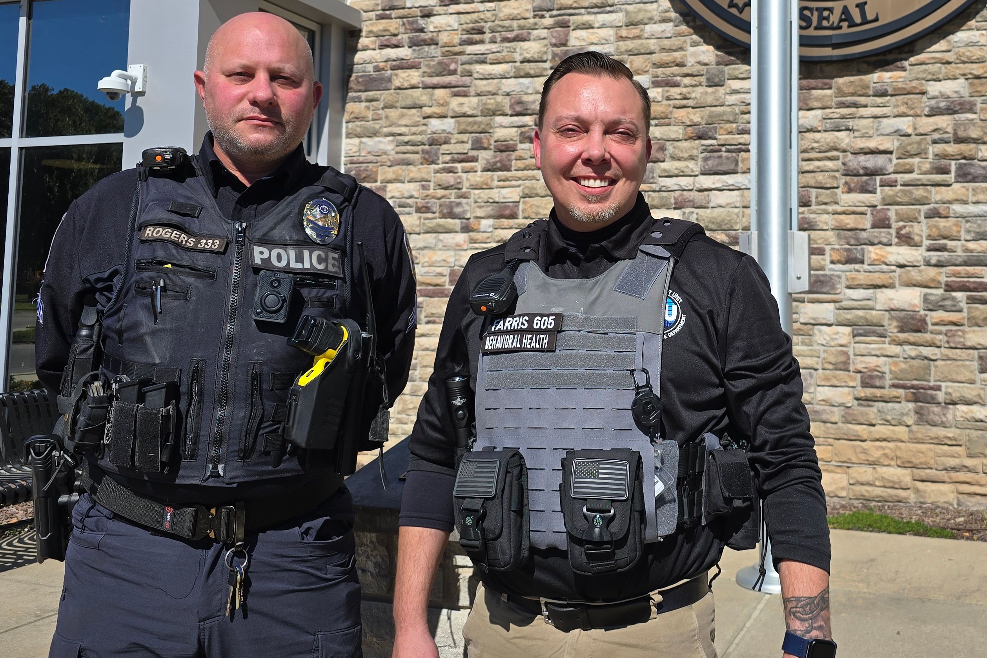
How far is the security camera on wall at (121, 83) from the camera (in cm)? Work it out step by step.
Edges: (97, 86), (146, 78)
True size: about 32.9 cm
Size in pixels = sqrt((146 - 97)^2 + (86 - 78)^2) = 50 px
Focal length: about 960 px
Distance from the camera = focal length * true size / size in pixels = 960 * 32.9 / 50 = 631.7 cm
